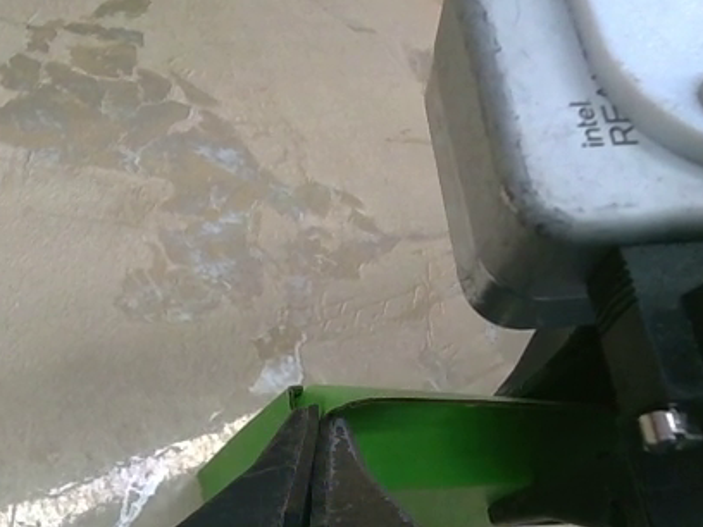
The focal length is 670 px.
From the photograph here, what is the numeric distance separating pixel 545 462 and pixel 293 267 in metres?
0.14

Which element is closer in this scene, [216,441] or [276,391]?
[216,441]

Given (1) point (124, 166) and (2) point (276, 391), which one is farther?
(1) point (124, 166)

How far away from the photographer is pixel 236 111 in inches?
12.33

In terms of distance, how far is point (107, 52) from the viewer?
296mm

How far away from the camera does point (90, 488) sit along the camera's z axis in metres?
0.20

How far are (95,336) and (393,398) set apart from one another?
12.2 centimetres

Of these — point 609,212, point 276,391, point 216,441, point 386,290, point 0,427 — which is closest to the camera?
point 609,212

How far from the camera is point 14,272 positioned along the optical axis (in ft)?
0.74

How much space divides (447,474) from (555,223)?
0.392 ft

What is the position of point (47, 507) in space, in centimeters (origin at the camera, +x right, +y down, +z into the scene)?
(-9.0, 7.2, 19.2)

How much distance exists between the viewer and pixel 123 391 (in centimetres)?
22.1

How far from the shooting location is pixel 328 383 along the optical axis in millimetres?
259

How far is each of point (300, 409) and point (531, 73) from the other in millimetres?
97

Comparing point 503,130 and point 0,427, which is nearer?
point 503,130

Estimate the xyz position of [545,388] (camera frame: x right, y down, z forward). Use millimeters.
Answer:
(50, 32, 171)

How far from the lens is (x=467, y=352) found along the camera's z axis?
0.985 feet

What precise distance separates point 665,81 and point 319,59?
31.5cm

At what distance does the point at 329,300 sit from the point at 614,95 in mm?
221

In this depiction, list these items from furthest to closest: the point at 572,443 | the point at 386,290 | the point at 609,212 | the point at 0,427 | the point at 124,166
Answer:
the point at 386,290 > the point at 124,166 > the point at 0,427 > the point at 572,443 > the point at 609,212

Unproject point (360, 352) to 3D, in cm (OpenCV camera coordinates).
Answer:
(0.4, 3.7, 27.3)

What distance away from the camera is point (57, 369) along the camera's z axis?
8.47 inches

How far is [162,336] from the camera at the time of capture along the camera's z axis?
0.780ft
